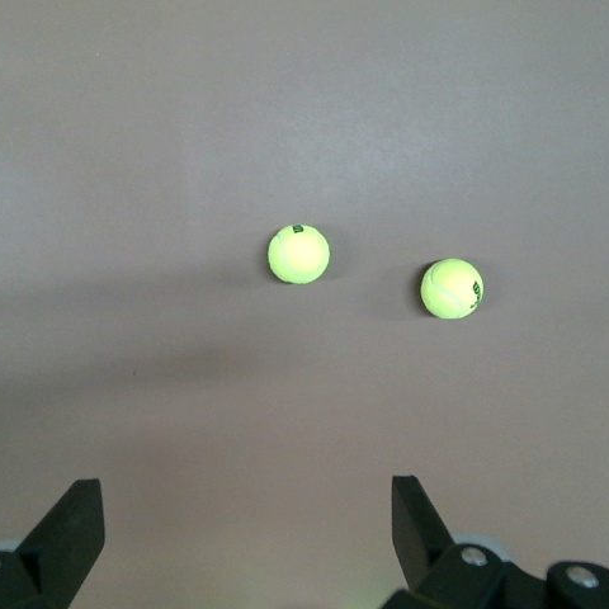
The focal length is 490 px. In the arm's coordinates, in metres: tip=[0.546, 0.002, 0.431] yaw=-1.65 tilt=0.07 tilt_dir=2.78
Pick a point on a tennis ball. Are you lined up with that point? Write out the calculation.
Tennis ball: at (452, 282)
Going straight down, the gripper lands at: (274, 288)
Gap right in the image ~ 0.195 m
Gap up in the image ~ 0.013 m
Image right, in the arm's axes = (cos(yaw), sin(yaw)) = (cos(-1.65), sin(-1.65)) = (-0.079, -0.997)
Image up, in the arm's axes = (-sin(yaw), cos(yaw)) = (0.997, -0.079)
Move = gap right * image right + gap up * image up = 0.195 * (-0.079, -0.997) + 0.013 * (0.997, -0.079) = (-0.002, -0.195) m
Goal = tip + move = (0.546, 0.002) + (-0.002, -0.195) = (0.544, -0.193) m
Length of the move = sqrt((-0.002)**2 + (-0.195)**2) = 0.195 m
Lined up (within 0.02 m)? 0.195 >= 0.02, so no
